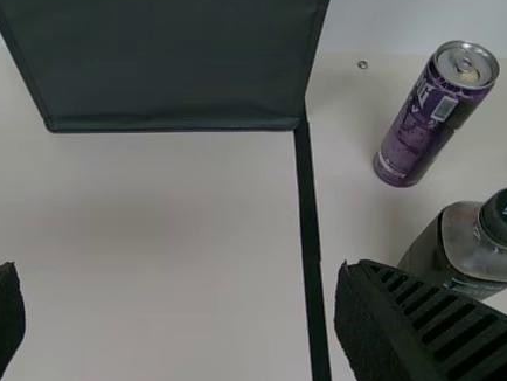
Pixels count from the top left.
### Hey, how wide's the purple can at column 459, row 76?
The purple can at column 459, row 76 is roughly 5.2 cm across.

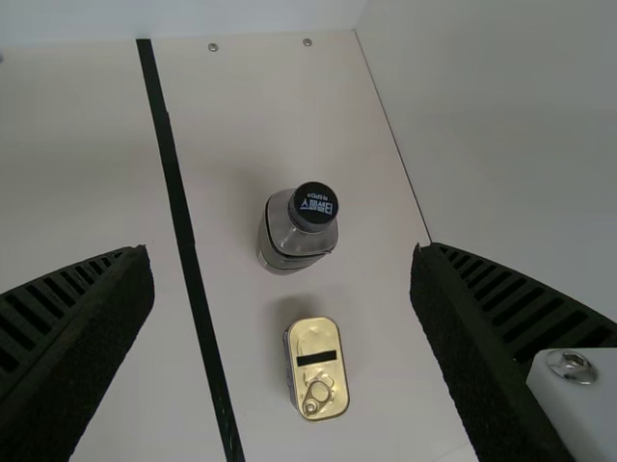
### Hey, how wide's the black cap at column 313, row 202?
The black cap at column 313, row 202 is roughly 4.1 cm across.

